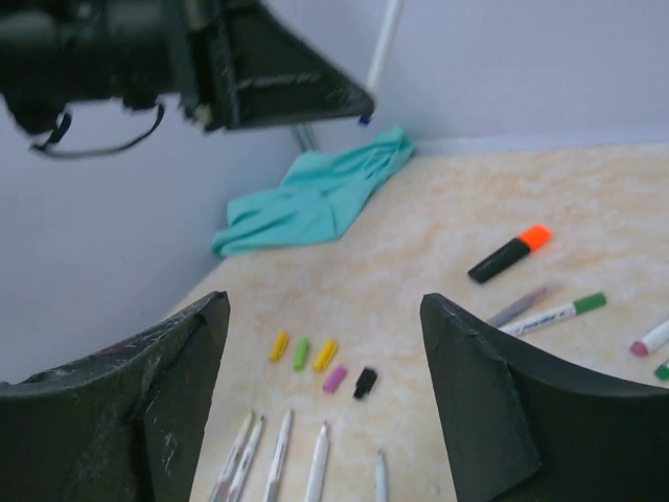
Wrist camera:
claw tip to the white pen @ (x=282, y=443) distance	11.8 in
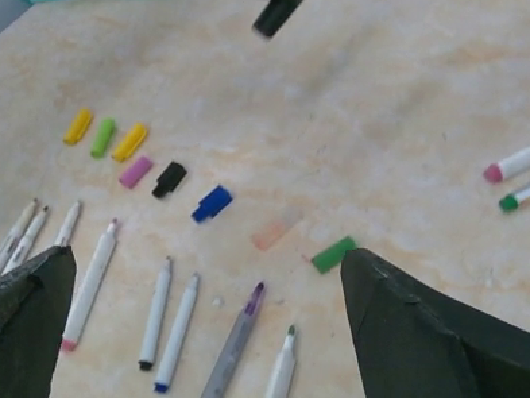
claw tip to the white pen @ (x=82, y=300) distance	10.4 in
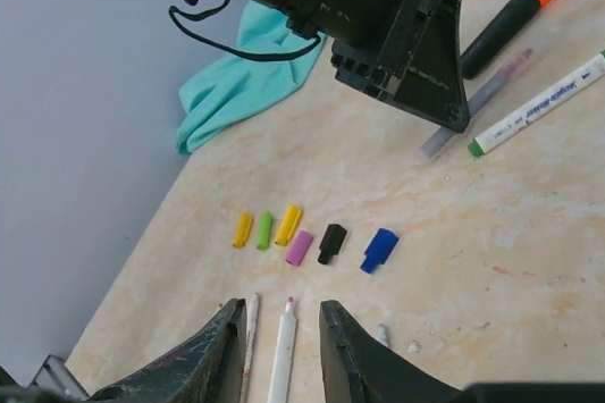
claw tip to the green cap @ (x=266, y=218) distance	11.8 in
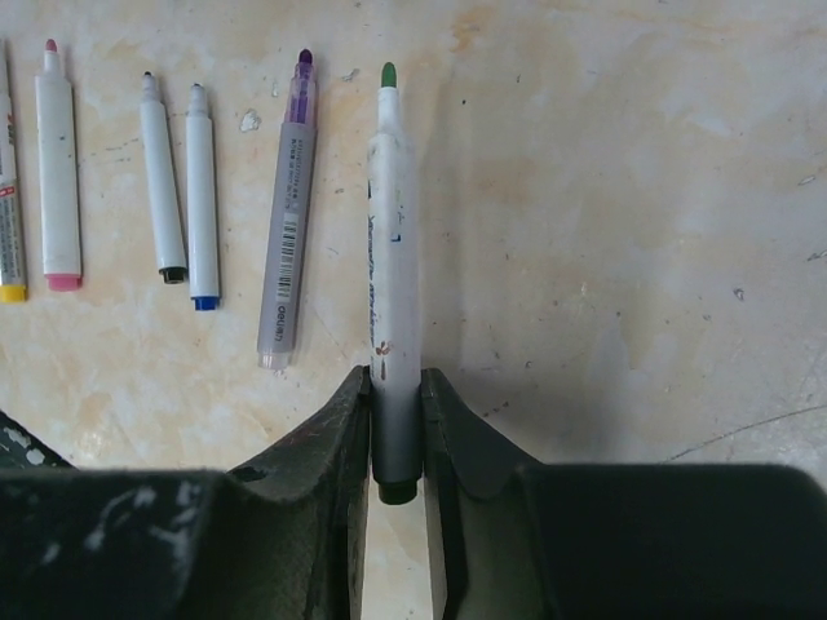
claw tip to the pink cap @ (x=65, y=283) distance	6.5 in
